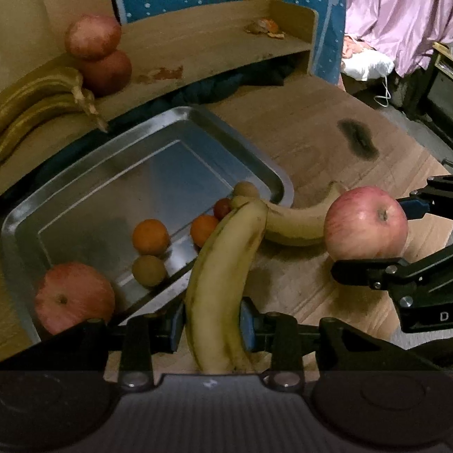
The kiwi seen at (148,269) width? I'd say 0.028 metres.
